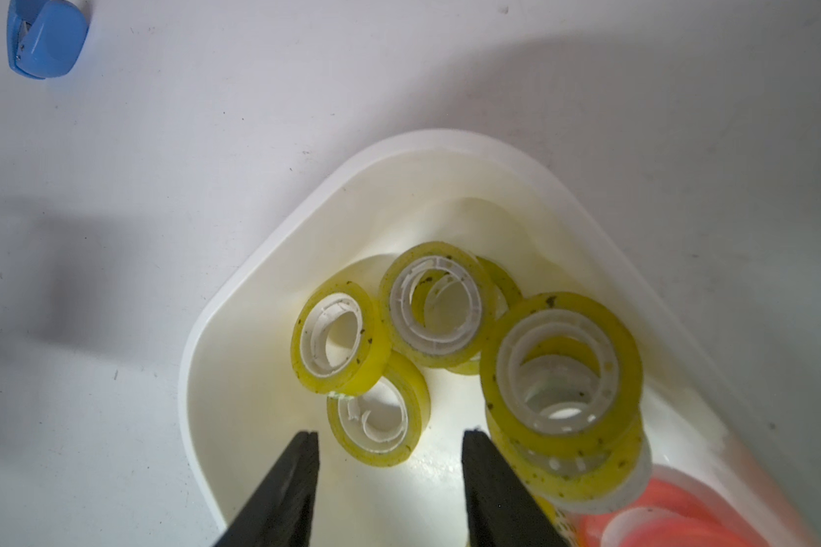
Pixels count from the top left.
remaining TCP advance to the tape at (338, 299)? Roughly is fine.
About 8 centimeters

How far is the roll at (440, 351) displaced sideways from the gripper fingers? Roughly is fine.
Right: 2 centimeters

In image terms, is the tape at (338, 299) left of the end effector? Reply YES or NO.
YES

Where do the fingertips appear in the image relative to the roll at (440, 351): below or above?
Below

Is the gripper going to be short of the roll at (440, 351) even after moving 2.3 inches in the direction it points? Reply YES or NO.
NO

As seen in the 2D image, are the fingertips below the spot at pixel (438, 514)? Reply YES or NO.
NO

